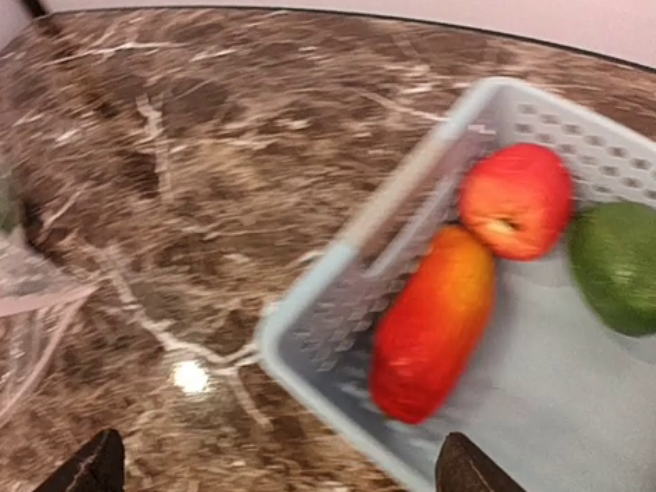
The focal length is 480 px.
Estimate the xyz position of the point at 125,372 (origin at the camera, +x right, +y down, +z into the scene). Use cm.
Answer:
(-13.3, 8.6, 29.0)

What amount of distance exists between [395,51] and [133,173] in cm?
26.5

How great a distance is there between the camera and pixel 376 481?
0.233m

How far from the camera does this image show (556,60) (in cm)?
37.7

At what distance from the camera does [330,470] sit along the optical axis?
0.786 feet

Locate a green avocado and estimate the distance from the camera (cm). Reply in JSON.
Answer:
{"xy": [630, 264], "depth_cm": 20.9}

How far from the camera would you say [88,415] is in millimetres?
276

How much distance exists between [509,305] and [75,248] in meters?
0.331

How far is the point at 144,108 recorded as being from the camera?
1.444 ft

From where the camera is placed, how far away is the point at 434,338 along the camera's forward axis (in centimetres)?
22.4

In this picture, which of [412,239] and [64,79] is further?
[64,79]

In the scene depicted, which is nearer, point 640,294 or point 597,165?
point 640,294

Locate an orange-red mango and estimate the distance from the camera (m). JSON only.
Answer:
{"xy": [432, 323], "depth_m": 0.228}

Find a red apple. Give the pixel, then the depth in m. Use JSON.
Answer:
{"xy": [518, 198], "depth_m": 0.238}

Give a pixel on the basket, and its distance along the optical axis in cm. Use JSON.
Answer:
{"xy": [336, 315], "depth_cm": 22.9}

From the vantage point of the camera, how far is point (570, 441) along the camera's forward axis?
22.2cm

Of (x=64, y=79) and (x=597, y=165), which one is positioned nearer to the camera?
(x=597, y=165)

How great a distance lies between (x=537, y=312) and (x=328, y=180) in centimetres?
17.4

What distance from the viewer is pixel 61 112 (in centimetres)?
47.7

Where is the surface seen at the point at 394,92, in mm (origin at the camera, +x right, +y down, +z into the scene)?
(58, -129, 387)

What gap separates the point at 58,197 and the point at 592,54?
0.523 metres
